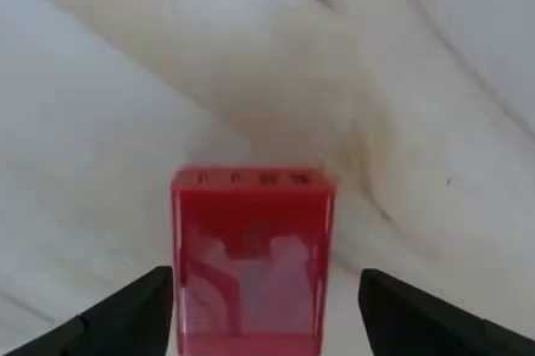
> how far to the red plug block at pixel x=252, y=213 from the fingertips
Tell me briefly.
Measured at the fingertips, my distance to the red plug block at pixel x=252, y=213 is 1in.
